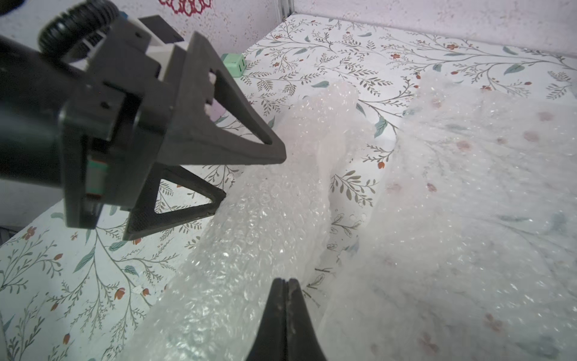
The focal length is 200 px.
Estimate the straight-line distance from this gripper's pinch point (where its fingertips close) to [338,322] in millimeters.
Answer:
119

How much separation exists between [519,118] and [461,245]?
19.3 centimetres

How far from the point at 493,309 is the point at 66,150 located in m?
0.29

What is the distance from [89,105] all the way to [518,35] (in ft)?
1.91

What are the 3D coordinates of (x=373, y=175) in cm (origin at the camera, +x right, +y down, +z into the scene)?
(10.9, -0.2, 24.8)

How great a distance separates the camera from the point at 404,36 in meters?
0.39

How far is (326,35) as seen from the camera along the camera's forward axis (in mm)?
437

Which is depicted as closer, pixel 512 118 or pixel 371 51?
pixel 512 118

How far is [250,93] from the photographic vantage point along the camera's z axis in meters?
0.38

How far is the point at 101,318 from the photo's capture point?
0.698ft

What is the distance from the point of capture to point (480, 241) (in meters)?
0.19

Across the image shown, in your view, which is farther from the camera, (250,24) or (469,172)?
(250,24)

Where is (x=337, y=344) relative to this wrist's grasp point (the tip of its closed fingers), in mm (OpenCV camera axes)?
(44, 82, 77)

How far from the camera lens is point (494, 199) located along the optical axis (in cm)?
21.1

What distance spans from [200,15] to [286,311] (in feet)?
1.74

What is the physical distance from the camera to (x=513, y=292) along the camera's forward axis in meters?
0.17

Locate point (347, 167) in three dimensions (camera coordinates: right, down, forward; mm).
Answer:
(80, -12, 260)

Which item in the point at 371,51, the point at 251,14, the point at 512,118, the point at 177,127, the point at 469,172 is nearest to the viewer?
the point at 177,127

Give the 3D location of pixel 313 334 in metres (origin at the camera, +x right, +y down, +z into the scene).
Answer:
(0.009, 0.047, 0.064)

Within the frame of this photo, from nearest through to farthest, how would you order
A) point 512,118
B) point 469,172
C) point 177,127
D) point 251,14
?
1. point 177,127
2. point 469,172
3. point 512,118
4. point 251,14

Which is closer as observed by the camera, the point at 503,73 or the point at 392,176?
the point at 392,176

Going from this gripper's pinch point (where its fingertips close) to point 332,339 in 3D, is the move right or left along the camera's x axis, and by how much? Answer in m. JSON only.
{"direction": "right", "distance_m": 0.039}

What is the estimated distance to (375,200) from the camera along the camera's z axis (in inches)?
9.13

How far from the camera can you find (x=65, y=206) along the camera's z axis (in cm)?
10.0

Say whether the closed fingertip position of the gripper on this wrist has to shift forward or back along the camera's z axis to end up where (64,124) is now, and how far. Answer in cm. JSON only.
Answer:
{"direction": "back", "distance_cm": 2.9}

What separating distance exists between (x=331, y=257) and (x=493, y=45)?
1.413 feet

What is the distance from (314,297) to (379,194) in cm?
12.6
